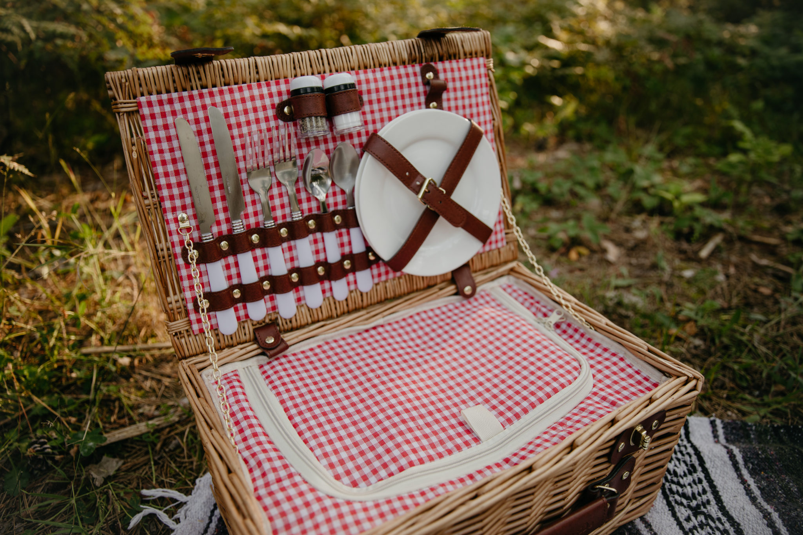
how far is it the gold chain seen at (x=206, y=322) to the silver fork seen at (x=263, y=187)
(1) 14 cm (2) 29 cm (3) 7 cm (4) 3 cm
(1)
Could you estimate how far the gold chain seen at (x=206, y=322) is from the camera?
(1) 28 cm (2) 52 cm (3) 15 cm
(2)
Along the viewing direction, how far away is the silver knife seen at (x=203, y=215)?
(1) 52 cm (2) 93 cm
(1)
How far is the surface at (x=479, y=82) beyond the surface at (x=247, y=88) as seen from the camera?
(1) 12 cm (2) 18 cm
(1)
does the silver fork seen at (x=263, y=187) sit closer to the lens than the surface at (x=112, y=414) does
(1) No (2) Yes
(2)
